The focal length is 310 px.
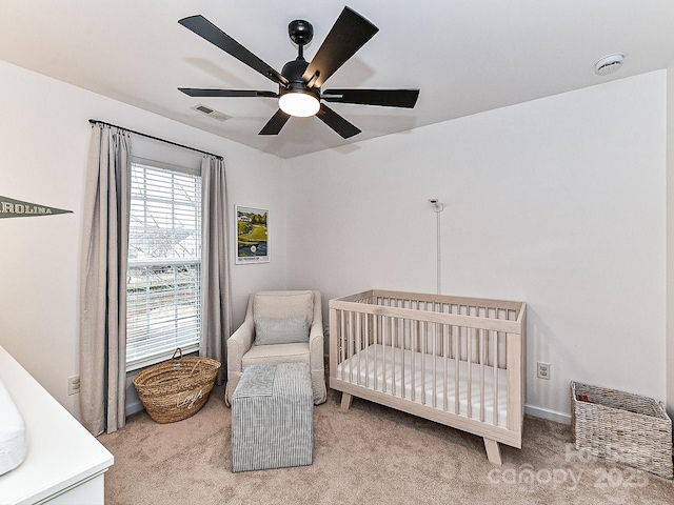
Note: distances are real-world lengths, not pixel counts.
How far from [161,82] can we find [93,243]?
4.04 feet

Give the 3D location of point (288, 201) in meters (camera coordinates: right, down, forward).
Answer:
(-0.61, -0.63, 3.91)

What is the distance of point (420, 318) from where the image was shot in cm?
217

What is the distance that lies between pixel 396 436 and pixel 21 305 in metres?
2.62

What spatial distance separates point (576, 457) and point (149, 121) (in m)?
3.92

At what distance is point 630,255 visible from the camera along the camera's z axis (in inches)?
83.9

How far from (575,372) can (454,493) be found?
1344 mm

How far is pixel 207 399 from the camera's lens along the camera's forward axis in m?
2.69

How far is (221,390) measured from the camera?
114 inches

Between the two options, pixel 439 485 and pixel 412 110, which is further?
pixel 412 110

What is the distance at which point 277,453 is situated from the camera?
1883mm

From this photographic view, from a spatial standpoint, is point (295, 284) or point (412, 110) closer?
point (412, 110)

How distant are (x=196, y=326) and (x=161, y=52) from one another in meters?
2.22

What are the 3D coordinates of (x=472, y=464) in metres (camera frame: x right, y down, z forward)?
(0.82, 1.29, 1.91)

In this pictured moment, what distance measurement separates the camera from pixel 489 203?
263 centimetres

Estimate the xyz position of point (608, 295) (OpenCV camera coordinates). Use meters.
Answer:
(1.90, 0.30, 2.20)

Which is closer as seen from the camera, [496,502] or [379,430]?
[496,502]

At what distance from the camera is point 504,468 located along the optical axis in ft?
6.15

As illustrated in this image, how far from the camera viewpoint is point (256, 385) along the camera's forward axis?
6.47ft

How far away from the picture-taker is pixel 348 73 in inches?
80.1

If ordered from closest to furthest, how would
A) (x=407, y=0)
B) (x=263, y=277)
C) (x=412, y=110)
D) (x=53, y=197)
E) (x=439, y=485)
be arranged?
(x=407, y=0), (x=439, y=485), (x=53, y=197), (x=412, y=110), (x=263, y=277)

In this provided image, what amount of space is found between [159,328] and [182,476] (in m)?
1.27

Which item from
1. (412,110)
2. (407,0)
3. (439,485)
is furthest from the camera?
(412,110)
